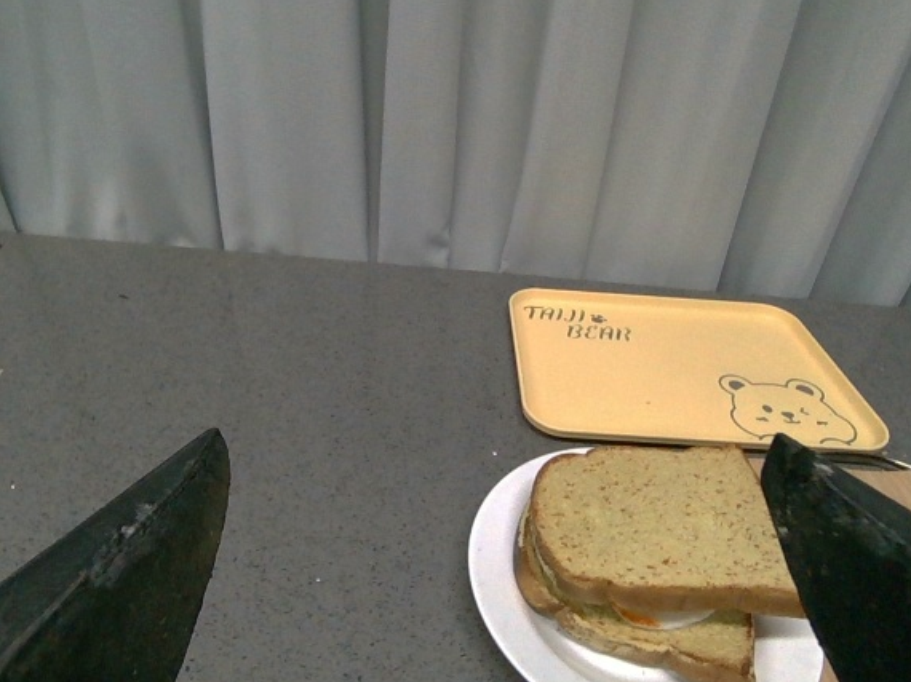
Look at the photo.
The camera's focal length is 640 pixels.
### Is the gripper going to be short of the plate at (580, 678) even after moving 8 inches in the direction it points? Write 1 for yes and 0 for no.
0

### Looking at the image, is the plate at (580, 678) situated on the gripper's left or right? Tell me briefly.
The plate at (580, 678)? right.

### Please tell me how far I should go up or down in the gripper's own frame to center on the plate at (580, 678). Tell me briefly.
You'd move 9.8 inches down.

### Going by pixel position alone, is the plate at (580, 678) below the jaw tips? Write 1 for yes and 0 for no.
1.

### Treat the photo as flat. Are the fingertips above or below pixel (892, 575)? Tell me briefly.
In the photo, the fingertips are above pixel (892, 575).

